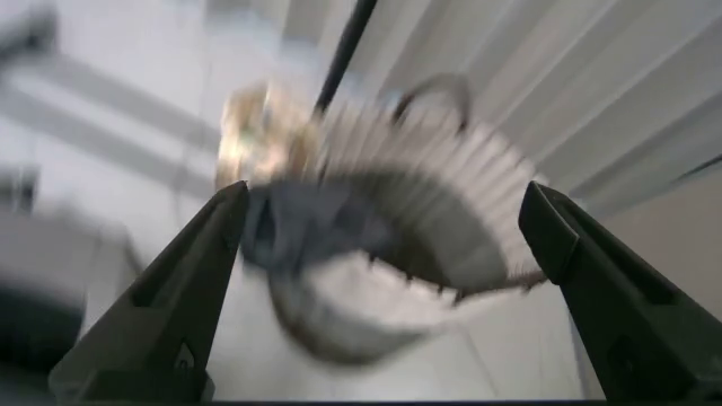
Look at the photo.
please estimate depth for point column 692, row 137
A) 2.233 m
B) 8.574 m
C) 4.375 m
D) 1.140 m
D) 1.140 m
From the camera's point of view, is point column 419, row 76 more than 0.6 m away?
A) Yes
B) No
A) Yes
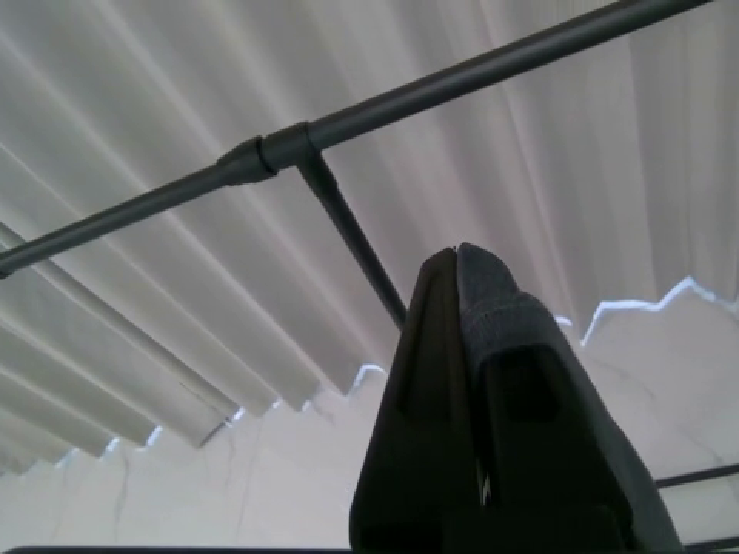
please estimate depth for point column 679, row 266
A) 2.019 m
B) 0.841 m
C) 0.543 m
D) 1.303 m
D) 1.303 m
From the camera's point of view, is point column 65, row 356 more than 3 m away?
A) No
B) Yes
A) No
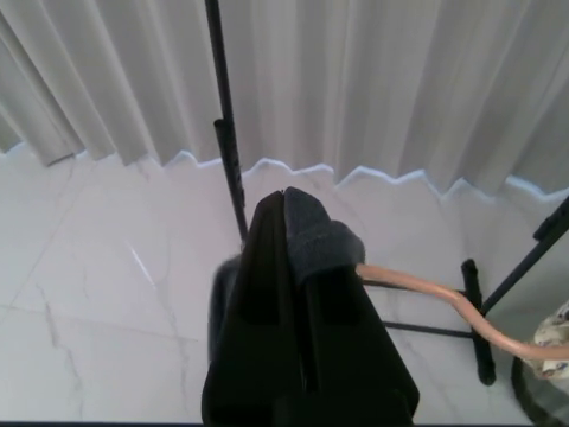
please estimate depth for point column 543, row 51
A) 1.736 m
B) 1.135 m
B) 1.135 m
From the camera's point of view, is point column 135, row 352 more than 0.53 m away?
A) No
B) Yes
B) Yes
